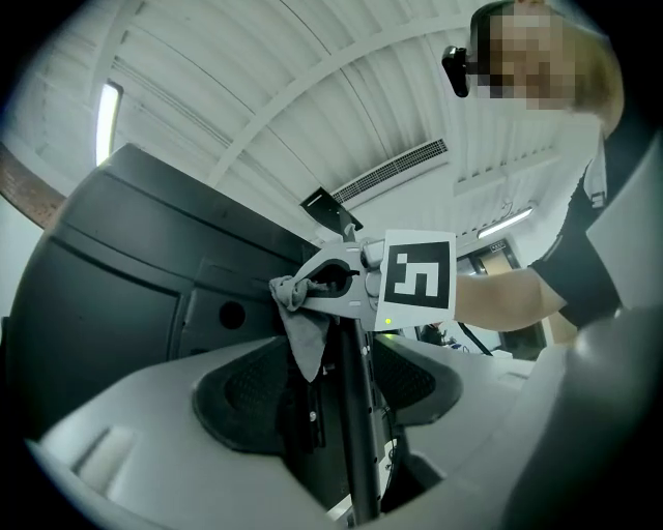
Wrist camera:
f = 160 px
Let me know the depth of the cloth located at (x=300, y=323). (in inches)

The cloth located at (x=300, y=323) sits about 7.9 inches away.

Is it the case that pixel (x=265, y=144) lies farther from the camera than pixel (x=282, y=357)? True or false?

true

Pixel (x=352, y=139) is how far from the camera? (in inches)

46.3 inches.

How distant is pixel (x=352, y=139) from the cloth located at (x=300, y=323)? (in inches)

Straight line: 61.1 inches.

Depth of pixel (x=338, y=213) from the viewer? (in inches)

22.0 inches from the camera.

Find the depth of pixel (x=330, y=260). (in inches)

About 7.6 inches from the camera.

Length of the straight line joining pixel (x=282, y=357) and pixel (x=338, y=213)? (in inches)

Roughly 20.6 inches in a straight line.

